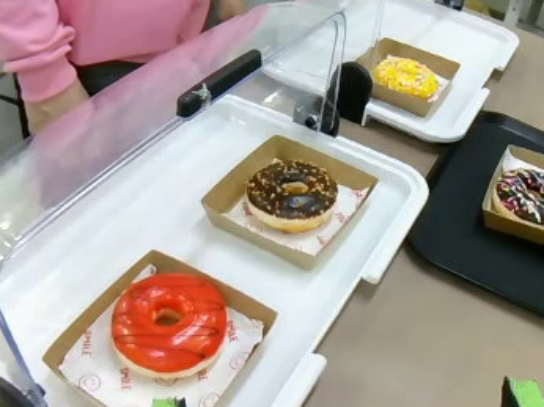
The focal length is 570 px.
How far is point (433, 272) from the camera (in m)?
0.56
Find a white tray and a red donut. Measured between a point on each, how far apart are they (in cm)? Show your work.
White tray: at (145, 208), depth ≈ 55.7 cm
Red donut: at (169, 318), depth ≈ 43.2 cm
Offset across the image ≈ 11.4 cm
Depth offset = 55.7 - 43.2 = 12.5 cm
Straight-line distance = √(offset across the image² + depth offset²) = √(11.4² + 12.5²) = 16.9 cm
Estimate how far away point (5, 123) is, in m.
2.01
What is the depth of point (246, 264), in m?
0.52
